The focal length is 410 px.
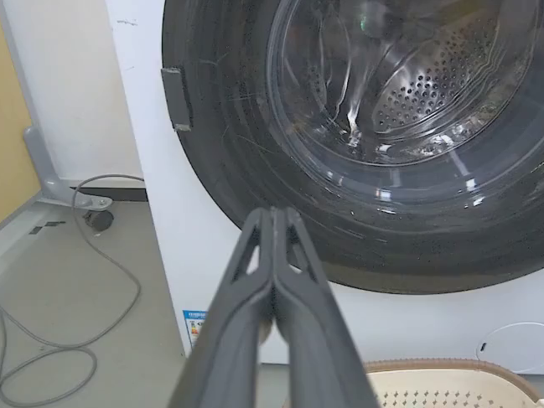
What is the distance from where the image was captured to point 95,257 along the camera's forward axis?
0.979 meters

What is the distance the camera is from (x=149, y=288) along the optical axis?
2.861 feet

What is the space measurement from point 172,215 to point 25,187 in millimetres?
733

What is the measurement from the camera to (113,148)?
3.595ft

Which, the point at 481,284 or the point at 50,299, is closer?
the point at 481,284

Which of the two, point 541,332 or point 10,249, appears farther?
point 10,249

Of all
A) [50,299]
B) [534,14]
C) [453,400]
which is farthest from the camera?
[50,299]

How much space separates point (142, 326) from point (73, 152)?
57.6cm

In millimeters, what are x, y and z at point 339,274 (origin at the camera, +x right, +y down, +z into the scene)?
(78, 82, 478)

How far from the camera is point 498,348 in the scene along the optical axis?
1.894ft

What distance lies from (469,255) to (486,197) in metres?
0.066

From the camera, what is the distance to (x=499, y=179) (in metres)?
0.439

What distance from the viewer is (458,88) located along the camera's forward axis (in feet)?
1.435

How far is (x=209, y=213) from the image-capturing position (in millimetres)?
507

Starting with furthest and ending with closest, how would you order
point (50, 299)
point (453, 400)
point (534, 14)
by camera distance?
point (50, 299)
point (453, 400)
point (534, 14)

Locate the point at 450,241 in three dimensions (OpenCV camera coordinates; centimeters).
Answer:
(19.5, 4.2, 44.6)

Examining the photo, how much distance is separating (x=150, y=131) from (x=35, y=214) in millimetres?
844

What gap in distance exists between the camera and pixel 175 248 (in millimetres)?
543

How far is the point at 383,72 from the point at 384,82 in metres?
0.011

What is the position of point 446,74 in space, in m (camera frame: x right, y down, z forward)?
(0.187, -0.139, 0.433)

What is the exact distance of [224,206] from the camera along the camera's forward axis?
0.460m

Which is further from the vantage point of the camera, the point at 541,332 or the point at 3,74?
the point at 3,74

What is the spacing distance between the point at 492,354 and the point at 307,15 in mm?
528
